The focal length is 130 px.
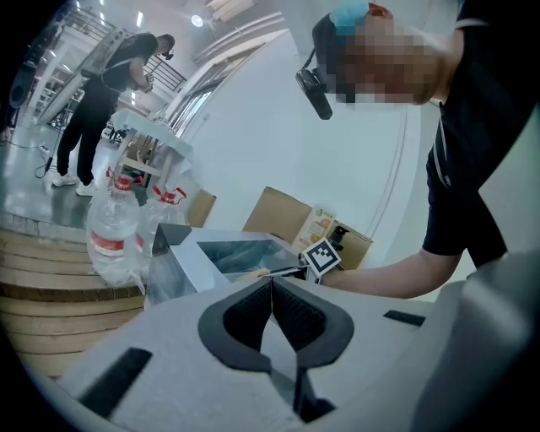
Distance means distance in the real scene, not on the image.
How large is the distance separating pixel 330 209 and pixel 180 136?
2306 millimetres

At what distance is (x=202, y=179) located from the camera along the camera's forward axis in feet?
3.439

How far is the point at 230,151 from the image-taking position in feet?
3.128

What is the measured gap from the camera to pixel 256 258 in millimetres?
455

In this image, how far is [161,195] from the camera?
565 mm

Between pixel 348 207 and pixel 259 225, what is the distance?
0.469 meters

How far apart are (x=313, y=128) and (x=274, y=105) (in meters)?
0.474

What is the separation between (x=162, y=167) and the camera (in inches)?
32.41

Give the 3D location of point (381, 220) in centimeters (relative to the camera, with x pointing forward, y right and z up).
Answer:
(46.2, 50.2, -2.7)

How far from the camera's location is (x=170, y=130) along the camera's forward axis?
2.295ft

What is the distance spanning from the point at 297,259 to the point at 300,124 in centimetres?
82.3

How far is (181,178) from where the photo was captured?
83.8 centimetres

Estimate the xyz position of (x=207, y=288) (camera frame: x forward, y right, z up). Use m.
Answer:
(0.126, -0.072, -0.085)

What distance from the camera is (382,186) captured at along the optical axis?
48.5cm

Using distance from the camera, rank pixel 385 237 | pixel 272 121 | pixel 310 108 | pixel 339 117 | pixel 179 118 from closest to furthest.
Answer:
pixel 385 237, pixel 339 117, pixel 310 108, pixel 272 121, pixel 179 118

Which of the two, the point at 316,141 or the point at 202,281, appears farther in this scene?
the point at 316,141

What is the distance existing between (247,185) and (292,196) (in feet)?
1.042

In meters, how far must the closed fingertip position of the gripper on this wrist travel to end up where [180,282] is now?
0.128

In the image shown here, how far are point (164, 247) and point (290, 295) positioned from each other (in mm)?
189

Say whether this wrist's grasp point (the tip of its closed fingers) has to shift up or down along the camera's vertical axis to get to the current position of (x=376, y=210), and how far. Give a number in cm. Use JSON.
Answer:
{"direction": "up", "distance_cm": 7.3}

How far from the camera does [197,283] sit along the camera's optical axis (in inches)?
4.90

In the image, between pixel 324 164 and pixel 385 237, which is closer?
pixel 385 237

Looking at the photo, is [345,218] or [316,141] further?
[316,141]

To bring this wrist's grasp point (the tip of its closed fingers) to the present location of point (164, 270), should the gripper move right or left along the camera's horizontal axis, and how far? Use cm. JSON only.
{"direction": "left", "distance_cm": 17.0}

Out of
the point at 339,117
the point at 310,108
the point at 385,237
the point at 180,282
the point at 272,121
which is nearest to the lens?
the point at 180,282

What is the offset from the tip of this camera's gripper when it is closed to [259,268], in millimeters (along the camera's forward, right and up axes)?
(384, -52, -169)

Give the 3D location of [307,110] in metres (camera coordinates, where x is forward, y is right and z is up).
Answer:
(0.723, 0.262, 0.738)
